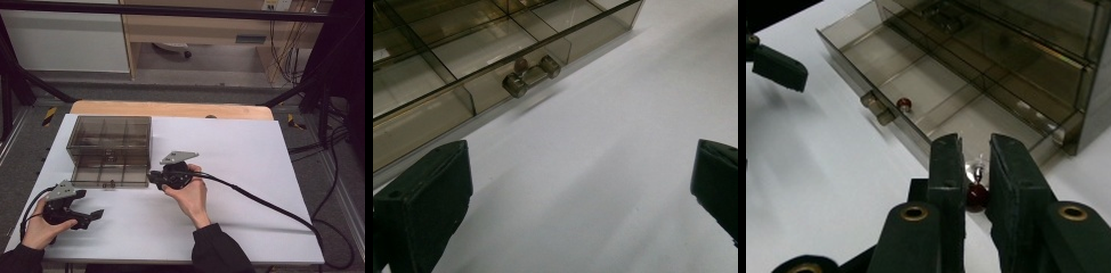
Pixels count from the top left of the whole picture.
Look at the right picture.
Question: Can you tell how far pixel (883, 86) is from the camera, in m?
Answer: Approximately 0.277 m

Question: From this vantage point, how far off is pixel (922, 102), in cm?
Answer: Approximately 25.5 cm

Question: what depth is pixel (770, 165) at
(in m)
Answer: Approximately 0.249 m

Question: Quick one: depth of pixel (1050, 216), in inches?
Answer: Approximately 2.6 in

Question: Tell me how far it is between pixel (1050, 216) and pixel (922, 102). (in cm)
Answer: Approximately 19.6 cm

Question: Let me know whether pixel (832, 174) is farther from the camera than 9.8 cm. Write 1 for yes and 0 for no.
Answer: 1

